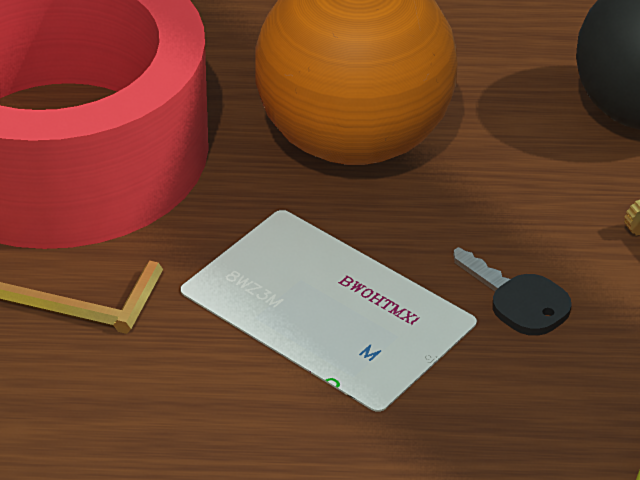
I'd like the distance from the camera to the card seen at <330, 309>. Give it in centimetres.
Roughly 63.3 centimeters.
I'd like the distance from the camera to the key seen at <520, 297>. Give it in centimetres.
Roughly 63.4 centimeters.
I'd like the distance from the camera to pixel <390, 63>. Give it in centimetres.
Roughly 64.4 centimeters.
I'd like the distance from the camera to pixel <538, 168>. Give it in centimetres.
Roughly 68.9 centimeters.
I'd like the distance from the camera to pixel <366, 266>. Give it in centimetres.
Roughly 64.8 centimeters.
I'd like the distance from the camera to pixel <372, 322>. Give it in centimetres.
Roughly 62.8 centimeters.
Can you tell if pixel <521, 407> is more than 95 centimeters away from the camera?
Nope.
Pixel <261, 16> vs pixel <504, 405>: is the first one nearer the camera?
Nope.
